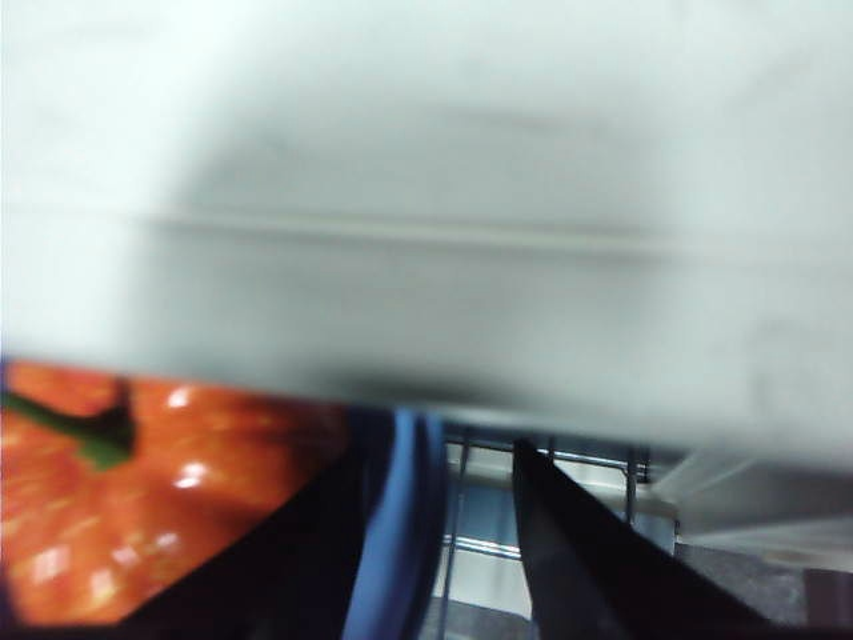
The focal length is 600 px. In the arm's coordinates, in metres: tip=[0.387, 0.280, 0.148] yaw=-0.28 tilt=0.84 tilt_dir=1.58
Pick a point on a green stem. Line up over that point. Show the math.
Green stem: pixel (104, 434)
Where the gripper would land: (441, 462)
Gap right in the picture ≈ -0.053 m
Gap up in the picture ≈ 0.001 m
Picture right, in the arm's axes = (cos(yaw), sin(yaw)) = (cos(-0.28), sin(-0.28)) = (0.961, -0.276)
Picture up, in the arm's axes = (-sin(yaw), cos(yaw)) = (0.276, 0.961)
Move = gap right × picture right + gap up × picture up = -0.053 × (0.961, -0.276) + 0.001 × (0.276, 0.961) = (-0.051, 0.016) m
Goal = tip + move = (0.387, 0.280) + (-0.051, 0.016) = (0.336, 0.296) m
Length of the move = √((-0.051)² + 0.016²) = 0.053 m
Lined up before the move (within 0.02 m)? 0.053 ≥ 0.02, so no
